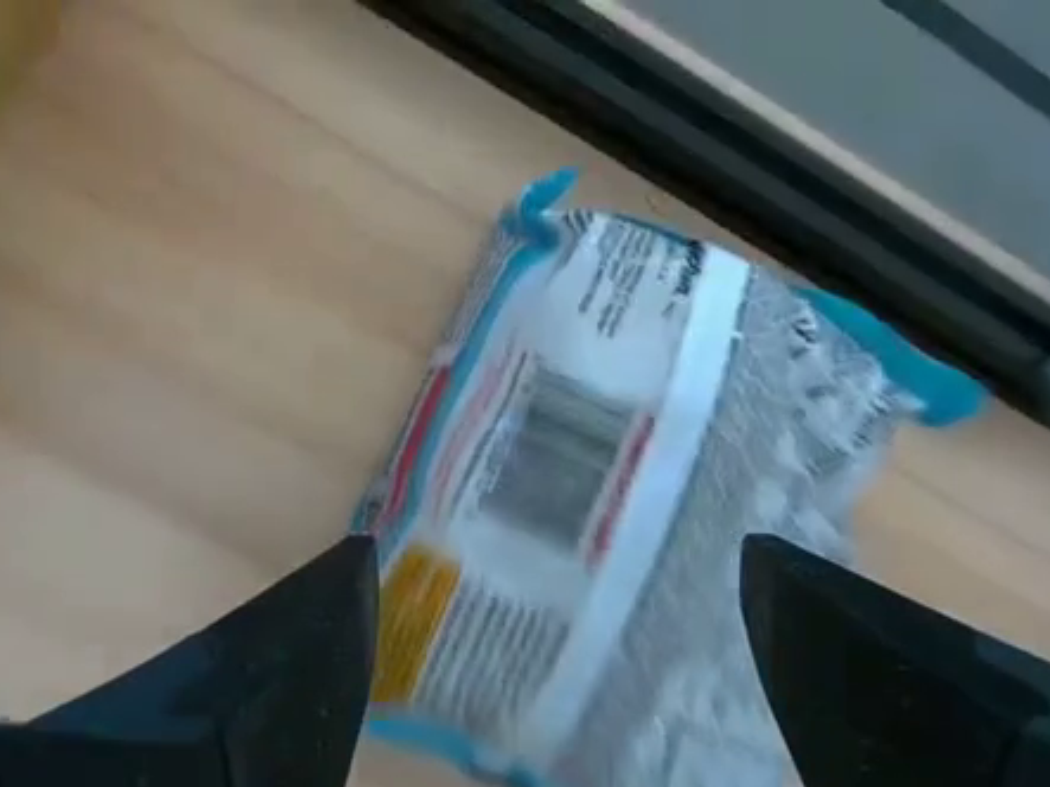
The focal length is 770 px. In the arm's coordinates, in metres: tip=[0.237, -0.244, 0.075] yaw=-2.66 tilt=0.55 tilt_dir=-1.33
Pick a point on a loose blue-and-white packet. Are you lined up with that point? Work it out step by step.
Loose blue-and-white packet: at (622, 496)
Going straight down, the gripper lands at: (517, 564)
Error right in the picture ≈ 0.022 m
Error up in the picture ≈ 0.013 m
Picture right, in the arm's axes = (cos(yaw), sin(yaw)) = (cos(-2.66), sin(-2.66)) = (-0.886, -0.463)
Picture up, in the arm's axes = (-sin(yaw), cos(yaw)) = (0.463, -0.886)
Move = error right × picture right + error up × picture up = 0.022 × (-0.886, -0.463) + 0.013 × (0.463, -0.886) = (-0.013, -0.022) m
New position = tip + move = (0.237, -0.244) + (-0.013, -0.022) = (0.224, -0.266) m
Length of the move = √((-0.013)² + (-0.022)²) = 0.026 m
Lined up (within 0.02 m)? 0.026 ≥ 0.02, so no
